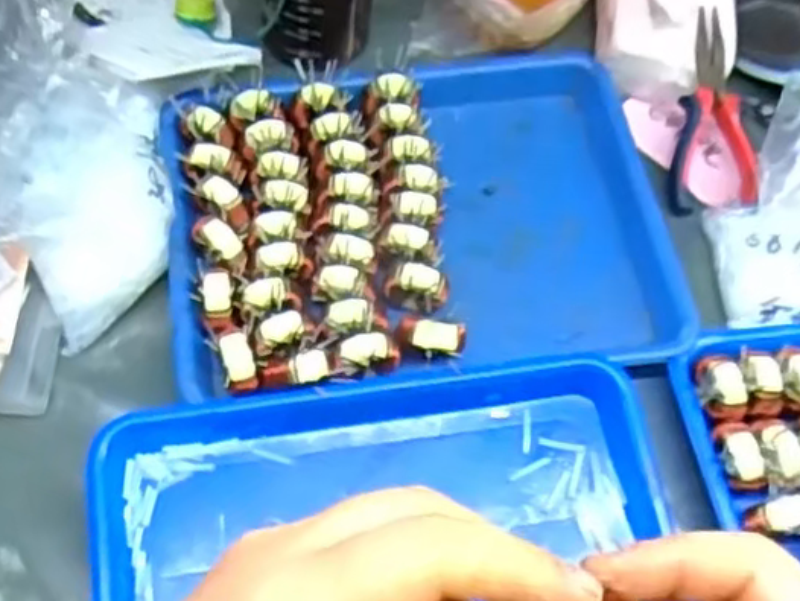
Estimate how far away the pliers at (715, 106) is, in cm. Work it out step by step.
Opposite edges: (714, 7), (676, 214)
Physical size parallel to the image plane ~ 15.2 cm
Apparent size = sqrt((714 - 676)**2 + (214 - 7)**2) = 210 px
Focal length ~ 950 px
Depth = focal length * physical size / apparent size = 950 * 15.2 / 210 = 68.8 cm
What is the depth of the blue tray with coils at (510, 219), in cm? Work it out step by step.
Opposite edges: (169, 253), (662, 209)
Physical size parallel to the image plane ~ 33.8 cm
Apparent size = sqrt((662 - 169)**2 + (253 - 209)**2) = 495 px
Depth = focal length * physical size / apparent size = 950 * 33.8 / 495 = 64.9 cm
